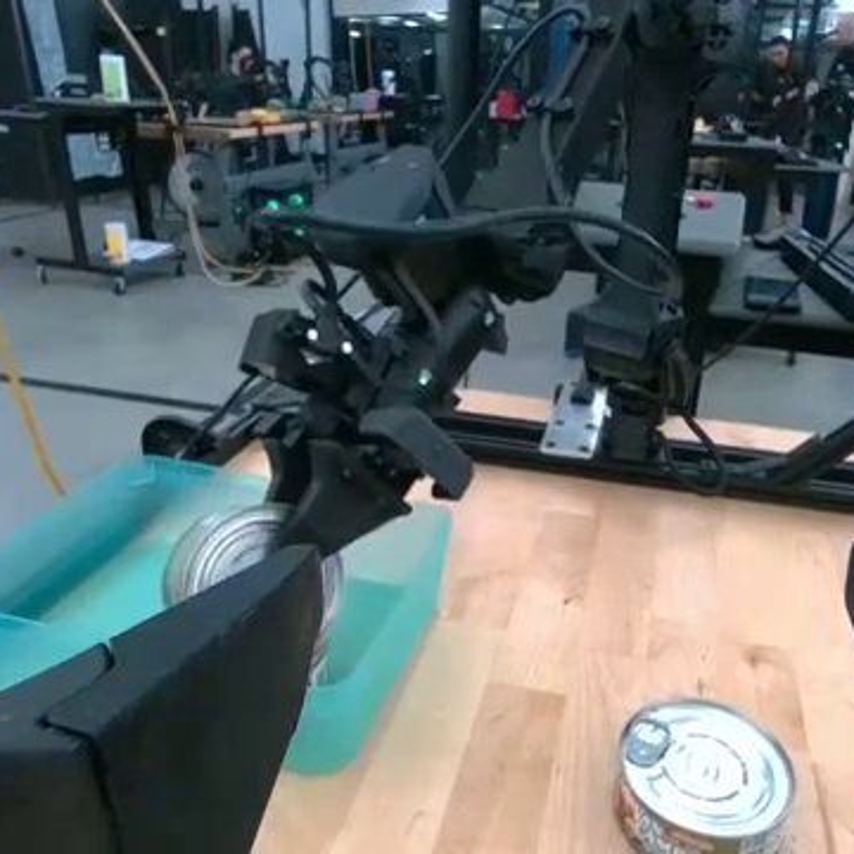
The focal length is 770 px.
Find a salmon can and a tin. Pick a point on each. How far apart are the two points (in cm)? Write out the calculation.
Salmon can: at (705, 767), depth ~ 37.7 cm
Tin: at (226, 544), depth ~ 39.9 cm
Gap in the image plane ~ 26.6 cm
Depth gap = 39.9 - 37.7 = 2.2 cm
Straight-line distance = sqrt(gap in the image plane**2 + depth gap**2) = sqrt(26.6**2 + 2.2**2) = 26.7 cm
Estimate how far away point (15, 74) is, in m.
4.427
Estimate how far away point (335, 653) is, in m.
0.488
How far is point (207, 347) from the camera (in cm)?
346.5
